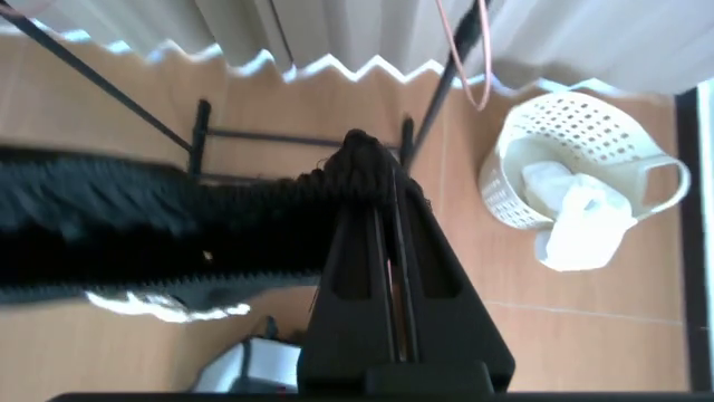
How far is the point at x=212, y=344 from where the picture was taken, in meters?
1.176 meters

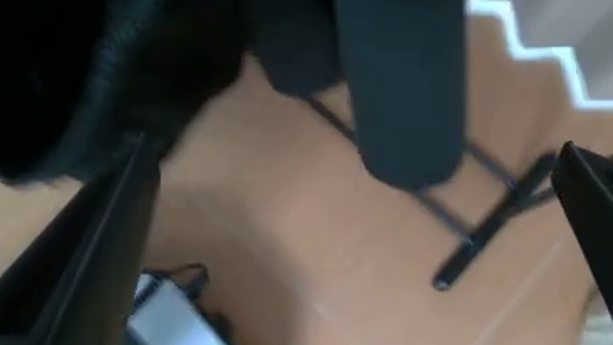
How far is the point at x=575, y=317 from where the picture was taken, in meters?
1.134 meters

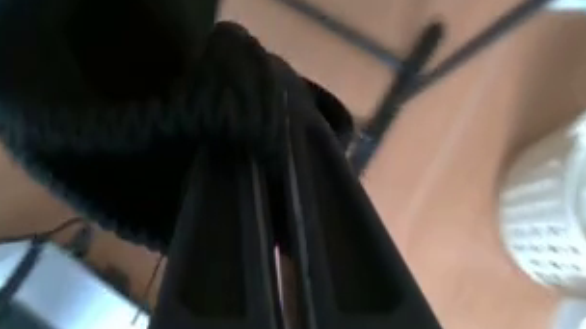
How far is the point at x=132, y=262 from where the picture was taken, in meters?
1.162 meters

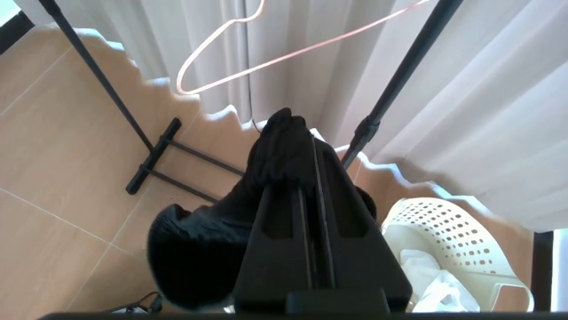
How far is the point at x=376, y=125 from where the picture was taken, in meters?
0.469 meters

